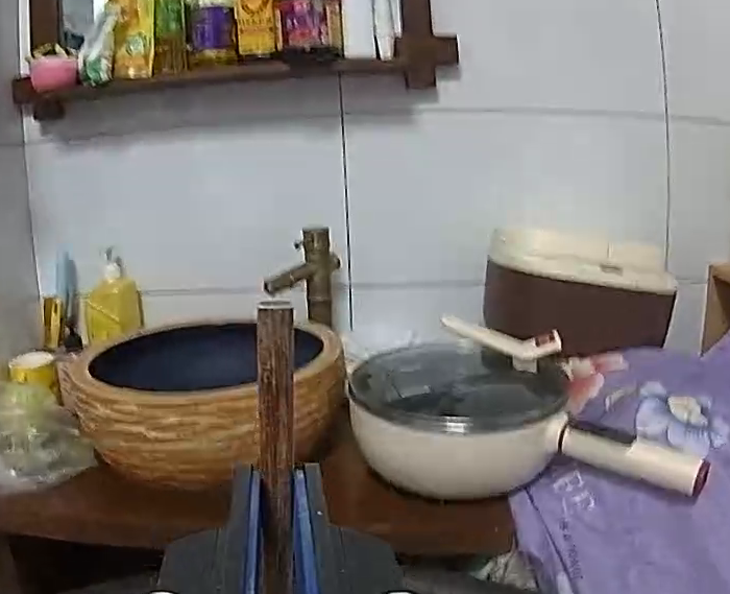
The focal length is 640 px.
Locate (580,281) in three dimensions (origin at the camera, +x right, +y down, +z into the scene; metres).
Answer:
(0.302, -0.023, 0.864)

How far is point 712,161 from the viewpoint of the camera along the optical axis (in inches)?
42.11

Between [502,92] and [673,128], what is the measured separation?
0.336 m

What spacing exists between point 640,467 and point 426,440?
246mm

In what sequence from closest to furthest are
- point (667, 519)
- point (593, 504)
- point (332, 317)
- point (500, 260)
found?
point (667, 519), point (593, 504), point (500, 260), point (332, 317)

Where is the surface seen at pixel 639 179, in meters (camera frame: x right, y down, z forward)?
(0.504, -0.213, 1.081)

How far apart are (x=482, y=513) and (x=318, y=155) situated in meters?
0.643

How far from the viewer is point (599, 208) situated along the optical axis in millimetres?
1093

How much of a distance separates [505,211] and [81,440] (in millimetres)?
775

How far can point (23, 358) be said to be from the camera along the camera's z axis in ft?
3.300

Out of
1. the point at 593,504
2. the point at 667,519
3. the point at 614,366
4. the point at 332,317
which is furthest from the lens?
the point at 332,317

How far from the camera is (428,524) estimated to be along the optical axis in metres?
0.705

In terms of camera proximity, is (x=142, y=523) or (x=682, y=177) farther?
(x=682, y=177)

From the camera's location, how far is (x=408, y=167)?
1077 millimetres

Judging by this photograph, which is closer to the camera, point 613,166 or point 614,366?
point 614,366

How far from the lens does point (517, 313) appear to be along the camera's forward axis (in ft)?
2.975

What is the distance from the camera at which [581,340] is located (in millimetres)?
881

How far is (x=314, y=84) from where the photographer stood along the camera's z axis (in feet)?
3.433

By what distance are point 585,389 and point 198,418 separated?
48.4 centimetres

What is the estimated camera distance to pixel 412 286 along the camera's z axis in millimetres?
1120

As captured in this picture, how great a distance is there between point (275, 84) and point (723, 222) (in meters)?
0.870

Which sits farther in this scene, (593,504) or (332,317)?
(332,317)

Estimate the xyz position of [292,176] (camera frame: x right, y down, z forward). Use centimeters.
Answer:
(-12.1, -20.5, 108.0)
